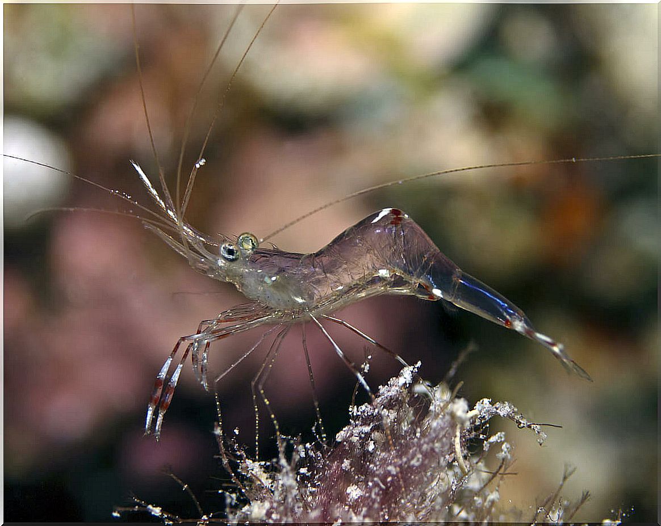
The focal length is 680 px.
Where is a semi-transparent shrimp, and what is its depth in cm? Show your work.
Position in the image: (311, 281)
Opposite edges: (145, 225), (585, 372)
Size in the image = sqrt((585 - 145)**2 + (372 - 225)**2) = 464 px
Real size ~ 2.5 cm
Depth = focal length * real size / size in the image = 680 * 2.5 / 464 = 3.7 cm
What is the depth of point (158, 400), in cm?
3.6
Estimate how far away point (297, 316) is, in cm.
3.7
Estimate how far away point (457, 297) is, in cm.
3.6
